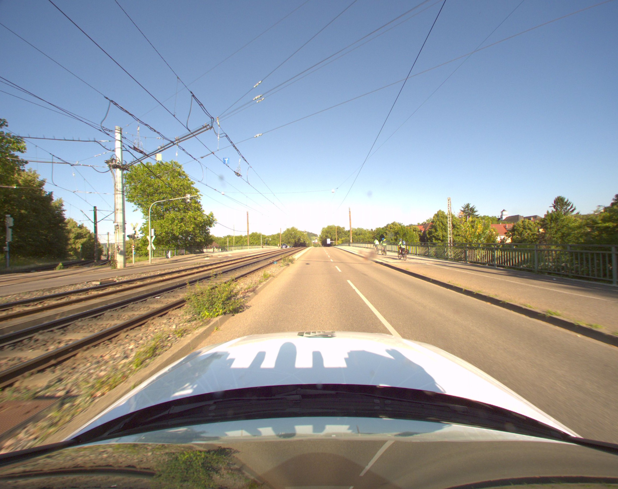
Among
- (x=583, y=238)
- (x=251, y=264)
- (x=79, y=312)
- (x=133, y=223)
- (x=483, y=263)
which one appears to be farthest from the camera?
(x=133, y=223)

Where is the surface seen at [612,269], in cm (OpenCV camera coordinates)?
(910, 80, 703)

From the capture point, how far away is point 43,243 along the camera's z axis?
32.4 m

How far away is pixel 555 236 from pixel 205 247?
4392 centimetres

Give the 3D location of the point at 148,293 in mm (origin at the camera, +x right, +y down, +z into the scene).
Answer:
(-5355, 1613, 7501)

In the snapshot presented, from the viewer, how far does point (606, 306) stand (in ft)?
15.8

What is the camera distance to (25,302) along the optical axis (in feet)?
20.9

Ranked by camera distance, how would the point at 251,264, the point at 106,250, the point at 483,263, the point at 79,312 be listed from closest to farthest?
1. the point at 79,312
2. the point at 483,263
3. the point at 251,264
4. the point at 106,250

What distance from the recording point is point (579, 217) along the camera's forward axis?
28.4 ft

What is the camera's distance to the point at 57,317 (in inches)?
197

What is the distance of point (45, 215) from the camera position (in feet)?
94.3

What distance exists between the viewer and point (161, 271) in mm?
13298

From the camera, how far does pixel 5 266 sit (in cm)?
1900

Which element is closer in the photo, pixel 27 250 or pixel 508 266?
pixel 508 266

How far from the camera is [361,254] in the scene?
2461cm

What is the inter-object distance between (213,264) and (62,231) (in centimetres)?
4411

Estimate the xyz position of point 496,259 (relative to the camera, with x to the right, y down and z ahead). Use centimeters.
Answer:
(980, 85, 1240)

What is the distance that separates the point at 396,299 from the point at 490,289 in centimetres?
293

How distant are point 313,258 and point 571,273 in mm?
17524

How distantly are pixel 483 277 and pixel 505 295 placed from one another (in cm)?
339

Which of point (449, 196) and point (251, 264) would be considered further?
point (449, 196)

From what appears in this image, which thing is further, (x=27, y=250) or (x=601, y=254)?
(x=27, y=250)

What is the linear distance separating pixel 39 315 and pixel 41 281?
9.44 m
